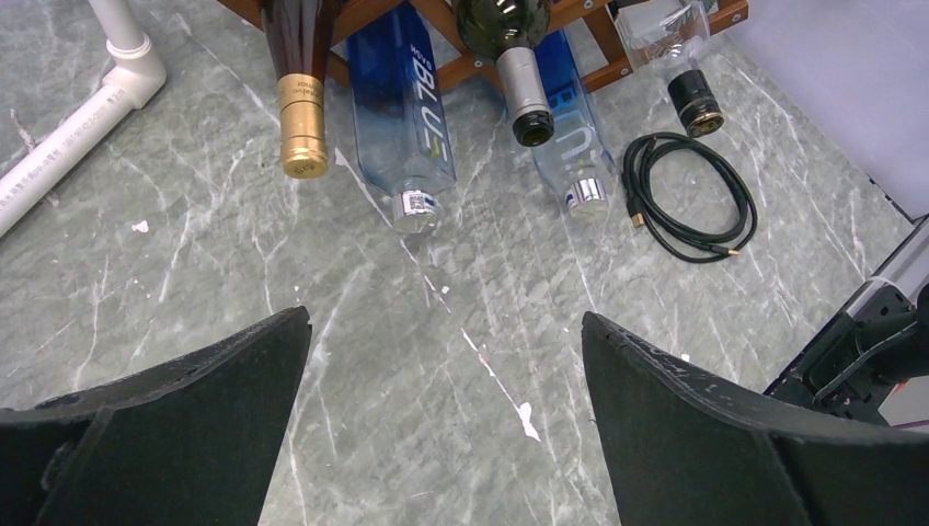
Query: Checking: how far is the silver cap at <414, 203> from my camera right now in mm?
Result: 359 mm
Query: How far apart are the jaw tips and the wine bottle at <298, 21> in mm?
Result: 271 mm
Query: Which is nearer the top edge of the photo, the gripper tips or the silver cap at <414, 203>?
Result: the silver cap at <414, 203>
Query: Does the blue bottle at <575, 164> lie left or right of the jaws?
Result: right
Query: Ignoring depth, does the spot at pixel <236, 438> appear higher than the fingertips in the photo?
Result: no
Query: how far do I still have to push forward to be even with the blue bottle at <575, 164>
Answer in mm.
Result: 237 mm
